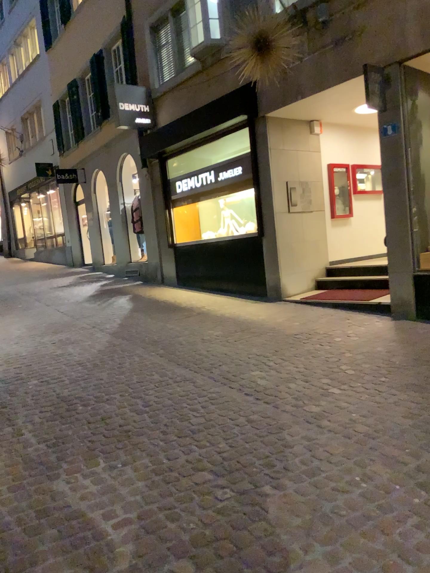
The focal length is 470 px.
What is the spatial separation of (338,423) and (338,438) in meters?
0.23

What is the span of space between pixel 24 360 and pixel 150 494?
9.93 feet

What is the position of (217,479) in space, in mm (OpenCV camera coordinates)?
(18, 1084, 2578)

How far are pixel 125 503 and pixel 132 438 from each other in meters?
0.73

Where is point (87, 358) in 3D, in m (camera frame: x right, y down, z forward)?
(-1.33, 0.82, 4.97)

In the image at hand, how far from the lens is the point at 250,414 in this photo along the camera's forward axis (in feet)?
11.3

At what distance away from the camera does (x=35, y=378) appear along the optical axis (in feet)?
14.4

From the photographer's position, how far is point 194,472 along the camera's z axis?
2.66m

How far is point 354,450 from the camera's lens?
2.85 m

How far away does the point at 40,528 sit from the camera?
7.30 ft

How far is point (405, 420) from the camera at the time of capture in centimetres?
318

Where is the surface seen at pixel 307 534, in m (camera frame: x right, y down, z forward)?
(0.41, 1.14, 2.11)

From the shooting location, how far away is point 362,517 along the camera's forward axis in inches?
87.6

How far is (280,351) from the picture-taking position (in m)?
4.87

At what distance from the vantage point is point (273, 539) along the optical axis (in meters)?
2.09

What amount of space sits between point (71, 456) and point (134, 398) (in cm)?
96
